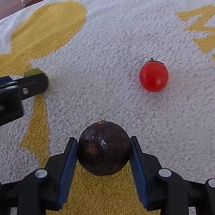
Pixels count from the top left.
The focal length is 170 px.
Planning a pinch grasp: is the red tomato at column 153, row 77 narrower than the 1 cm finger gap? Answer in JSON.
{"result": false}
